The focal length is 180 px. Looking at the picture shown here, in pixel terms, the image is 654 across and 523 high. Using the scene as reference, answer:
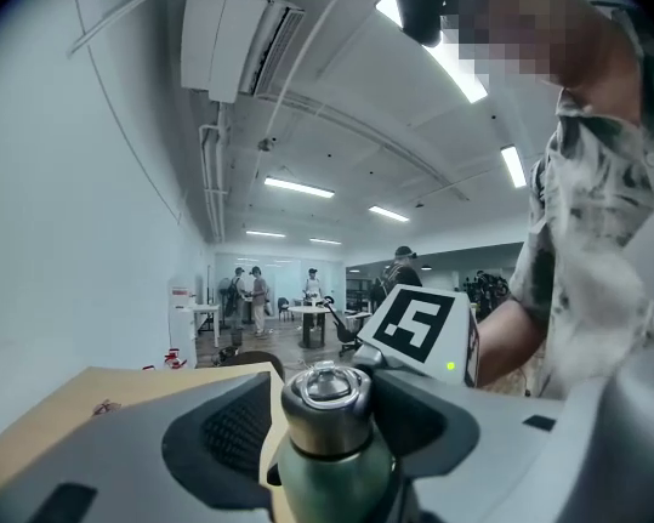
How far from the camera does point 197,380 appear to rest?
599 mm

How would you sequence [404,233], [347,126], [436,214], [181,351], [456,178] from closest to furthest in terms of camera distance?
[181,351], [347,126], [456,178], [436,214], [404,233]

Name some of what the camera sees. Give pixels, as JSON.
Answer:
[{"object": "lid", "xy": [327, 407]}]

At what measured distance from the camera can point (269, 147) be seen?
6.671 ft

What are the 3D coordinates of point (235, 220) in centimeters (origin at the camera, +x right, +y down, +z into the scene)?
(-283.0, -134.0, 538.2)

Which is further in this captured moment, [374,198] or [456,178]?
[374,198]

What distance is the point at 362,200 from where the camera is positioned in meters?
5.097

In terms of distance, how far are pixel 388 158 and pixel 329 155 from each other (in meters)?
1.155

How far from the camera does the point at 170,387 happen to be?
49.4 cm

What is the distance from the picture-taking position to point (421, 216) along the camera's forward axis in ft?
16.933

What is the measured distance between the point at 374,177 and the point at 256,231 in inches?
143.59

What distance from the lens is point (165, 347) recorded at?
163.4 cm

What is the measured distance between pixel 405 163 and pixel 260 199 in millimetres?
3814

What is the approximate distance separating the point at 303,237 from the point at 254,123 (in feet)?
12.141

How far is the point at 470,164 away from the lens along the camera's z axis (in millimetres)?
2841

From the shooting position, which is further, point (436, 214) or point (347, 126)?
point (436, 214)

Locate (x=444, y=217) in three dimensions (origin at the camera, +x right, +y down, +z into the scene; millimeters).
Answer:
(3292, -1292, 4657)

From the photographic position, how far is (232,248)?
17.153ft
